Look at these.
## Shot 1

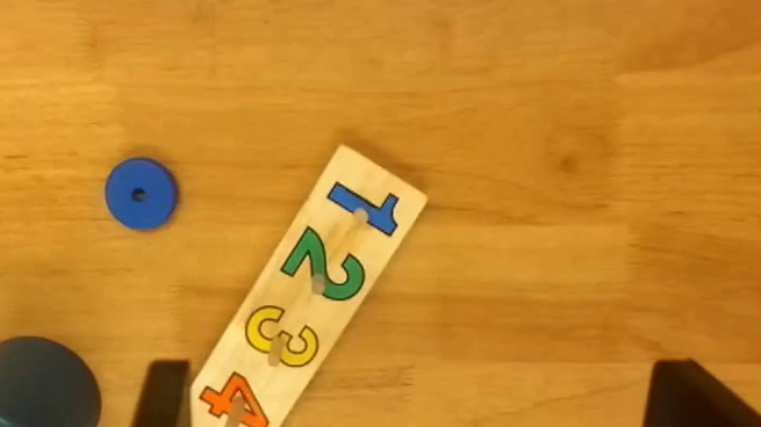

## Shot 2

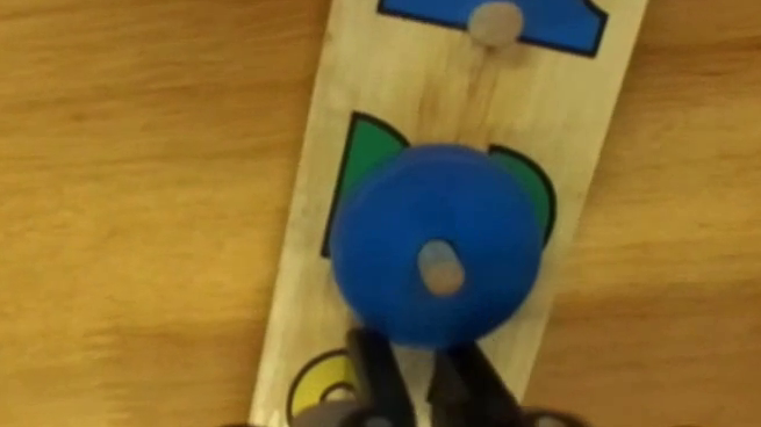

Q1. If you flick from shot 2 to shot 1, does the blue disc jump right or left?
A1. left

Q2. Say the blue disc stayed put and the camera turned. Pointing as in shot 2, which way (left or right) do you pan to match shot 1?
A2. right

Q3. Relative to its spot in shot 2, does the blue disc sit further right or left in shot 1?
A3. left

